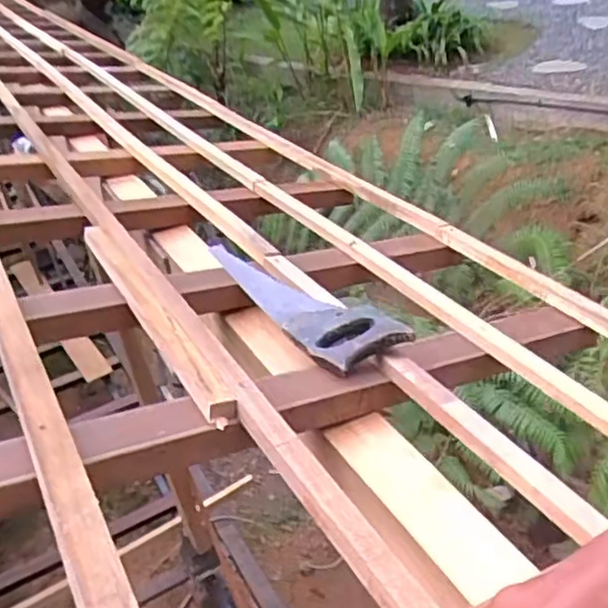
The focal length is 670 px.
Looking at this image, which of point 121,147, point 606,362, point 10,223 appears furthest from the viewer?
point 606,362

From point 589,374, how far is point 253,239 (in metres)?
1.38

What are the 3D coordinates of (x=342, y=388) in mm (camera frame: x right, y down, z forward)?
(47, 102, 809)

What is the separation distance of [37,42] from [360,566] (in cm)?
243.1

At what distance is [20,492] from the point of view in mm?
632

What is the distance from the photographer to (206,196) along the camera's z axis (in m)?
1.26

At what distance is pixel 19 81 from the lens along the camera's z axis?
206.9 cm

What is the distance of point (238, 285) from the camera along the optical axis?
1022 mm

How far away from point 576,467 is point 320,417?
1.39m

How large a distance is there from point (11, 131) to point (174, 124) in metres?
0.38

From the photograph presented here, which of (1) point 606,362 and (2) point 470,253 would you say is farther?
(1) point 606,362

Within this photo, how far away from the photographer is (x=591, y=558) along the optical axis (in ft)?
1.22

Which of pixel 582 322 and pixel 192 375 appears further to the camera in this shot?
pixel 582 322

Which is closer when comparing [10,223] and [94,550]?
[94,550]

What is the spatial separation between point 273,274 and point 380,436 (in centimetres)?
31.7

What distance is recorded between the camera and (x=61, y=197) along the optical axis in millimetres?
1366

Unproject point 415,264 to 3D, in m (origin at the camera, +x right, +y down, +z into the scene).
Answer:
(0.202, -0.071, 1.213)

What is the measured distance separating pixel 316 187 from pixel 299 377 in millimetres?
732

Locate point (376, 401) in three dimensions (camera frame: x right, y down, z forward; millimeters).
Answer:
(91, 122, 838)

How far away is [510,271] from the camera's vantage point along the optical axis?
1.12 metres

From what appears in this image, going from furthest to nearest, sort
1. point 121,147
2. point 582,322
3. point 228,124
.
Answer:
point 228,124 > point 121,147 > point 582,322

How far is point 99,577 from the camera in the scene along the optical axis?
516 mm

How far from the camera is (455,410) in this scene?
748 mm
